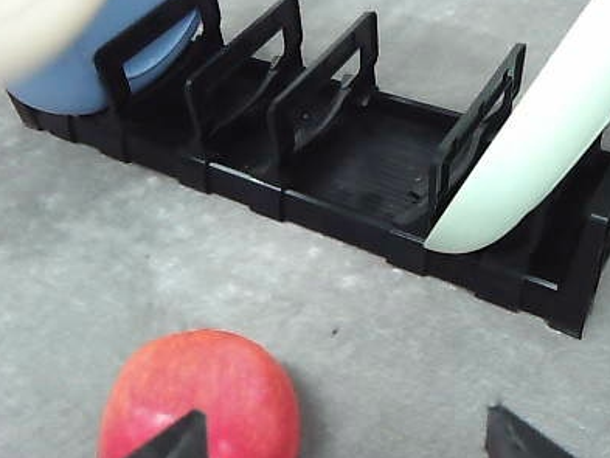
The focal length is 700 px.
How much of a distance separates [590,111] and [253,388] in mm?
153

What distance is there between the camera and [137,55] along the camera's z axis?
1.485ft

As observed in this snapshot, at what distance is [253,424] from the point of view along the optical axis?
251 millimetres

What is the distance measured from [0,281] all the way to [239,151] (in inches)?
6.18

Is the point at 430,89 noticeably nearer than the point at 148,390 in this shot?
No

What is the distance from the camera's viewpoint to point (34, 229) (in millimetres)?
434

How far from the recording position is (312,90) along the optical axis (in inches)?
15.10

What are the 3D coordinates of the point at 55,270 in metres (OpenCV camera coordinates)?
(-0.141, 0.024, 0.407)

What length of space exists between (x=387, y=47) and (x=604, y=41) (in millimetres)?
319

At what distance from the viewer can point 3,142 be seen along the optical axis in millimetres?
502

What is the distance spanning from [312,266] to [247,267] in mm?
36

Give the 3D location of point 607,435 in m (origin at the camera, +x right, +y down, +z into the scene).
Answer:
(0.129, 0.088, 0.290)

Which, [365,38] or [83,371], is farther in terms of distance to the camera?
[365,38]

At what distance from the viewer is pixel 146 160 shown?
0.456 meters

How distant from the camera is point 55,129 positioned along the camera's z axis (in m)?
0.496

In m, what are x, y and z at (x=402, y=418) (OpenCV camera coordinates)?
(0.044, 0.085, 0.310)

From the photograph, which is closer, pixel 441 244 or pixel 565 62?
pixel 565 62

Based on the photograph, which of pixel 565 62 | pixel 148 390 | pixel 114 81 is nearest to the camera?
pixel 565 62

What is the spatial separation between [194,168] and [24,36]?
12.6 centimetres

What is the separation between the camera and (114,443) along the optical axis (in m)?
0.254

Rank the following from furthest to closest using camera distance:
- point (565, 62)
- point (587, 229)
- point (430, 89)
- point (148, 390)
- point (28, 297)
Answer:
1. point (430, 89)
2. point (28, 297)
3. point (587, 229)
4. point (148, 390)
5. point (565, 62)

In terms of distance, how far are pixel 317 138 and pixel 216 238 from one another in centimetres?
8.7

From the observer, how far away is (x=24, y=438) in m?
0.332
